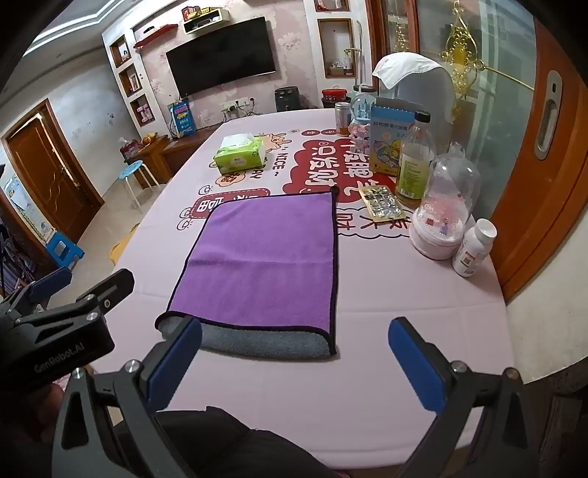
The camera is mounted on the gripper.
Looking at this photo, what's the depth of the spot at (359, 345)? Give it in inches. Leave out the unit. 11.3
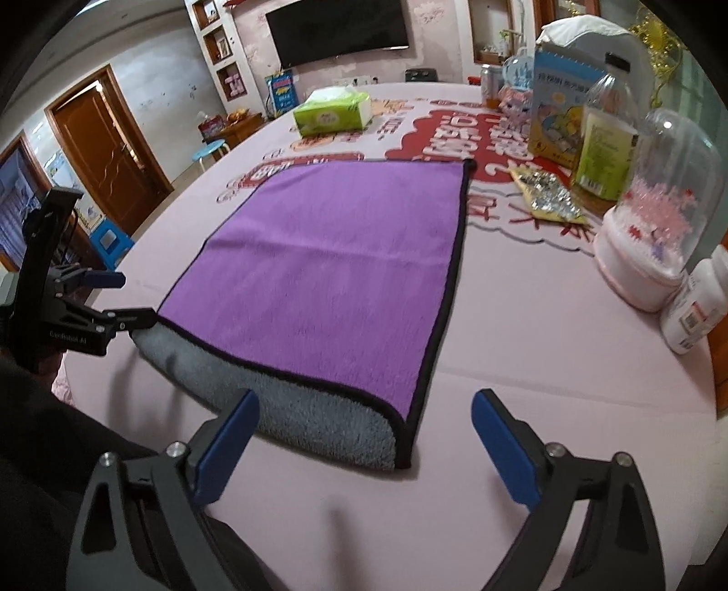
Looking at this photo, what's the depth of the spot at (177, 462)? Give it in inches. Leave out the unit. 2.3
